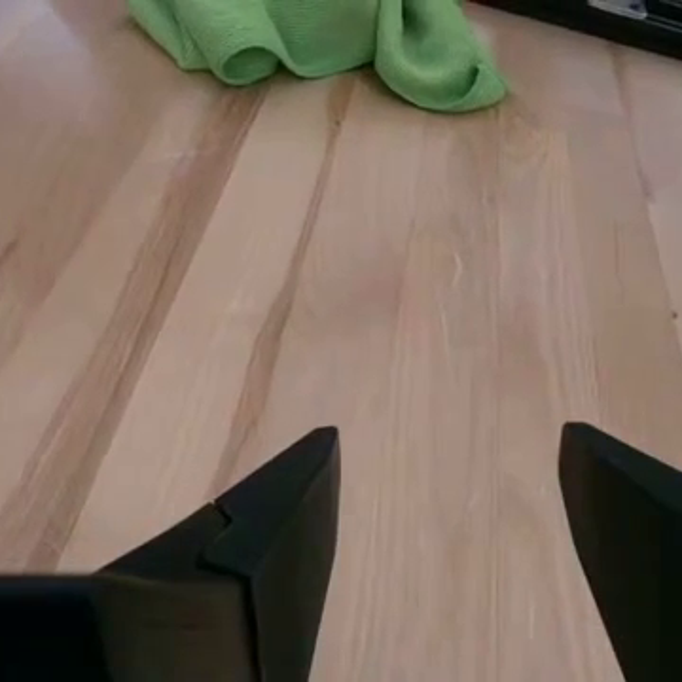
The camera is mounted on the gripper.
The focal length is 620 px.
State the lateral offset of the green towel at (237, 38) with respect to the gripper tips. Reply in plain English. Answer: Something like 9.3 cm to the left.
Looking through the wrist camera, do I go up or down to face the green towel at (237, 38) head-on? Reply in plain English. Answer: Needs to go up.
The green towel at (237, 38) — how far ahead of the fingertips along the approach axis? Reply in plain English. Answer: Approximately 27.1 cm.
